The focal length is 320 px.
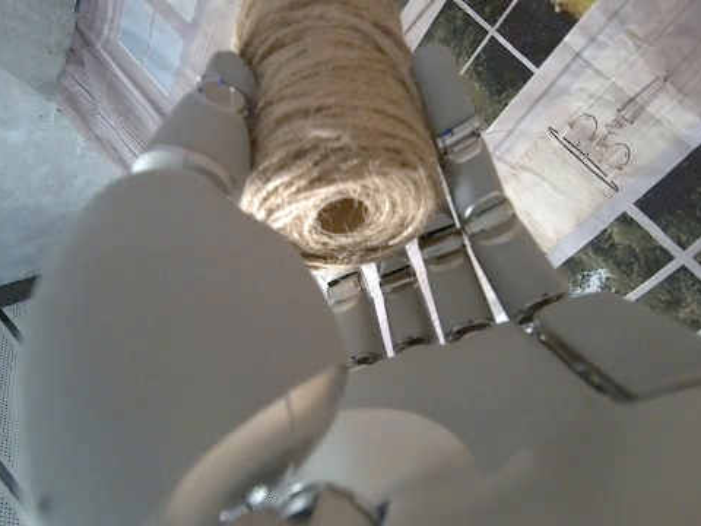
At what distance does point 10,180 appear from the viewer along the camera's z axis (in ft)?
3.01

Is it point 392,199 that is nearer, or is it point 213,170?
point 213,170

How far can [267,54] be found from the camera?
0.10 m

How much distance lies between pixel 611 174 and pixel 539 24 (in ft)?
0.63

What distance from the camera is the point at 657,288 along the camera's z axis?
0.41 m

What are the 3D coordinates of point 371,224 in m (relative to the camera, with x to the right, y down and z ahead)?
(0.007, -0.011, 0.103)

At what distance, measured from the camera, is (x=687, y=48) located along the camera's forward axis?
0.36 m

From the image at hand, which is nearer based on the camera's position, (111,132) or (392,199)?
(392,199)

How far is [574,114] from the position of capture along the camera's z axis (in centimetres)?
41.1

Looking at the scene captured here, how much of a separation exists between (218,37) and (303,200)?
25.83 inches

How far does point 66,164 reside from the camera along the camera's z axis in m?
1.00

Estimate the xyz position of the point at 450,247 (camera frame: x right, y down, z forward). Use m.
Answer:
(0.037, -0.005, 0.121)

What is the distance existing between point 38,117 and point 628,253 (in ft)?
4.26

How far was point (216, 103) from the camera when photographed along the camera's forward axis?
0.09 meters

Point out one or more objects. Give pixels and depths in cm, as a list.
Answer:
- spool (327,132): 8.7 cm

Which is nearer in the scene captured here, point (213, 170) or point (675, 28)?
point (213, 170)

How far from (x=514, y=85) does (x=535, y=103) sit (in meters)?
0.03

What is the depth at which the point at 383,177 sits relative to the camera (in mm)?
90
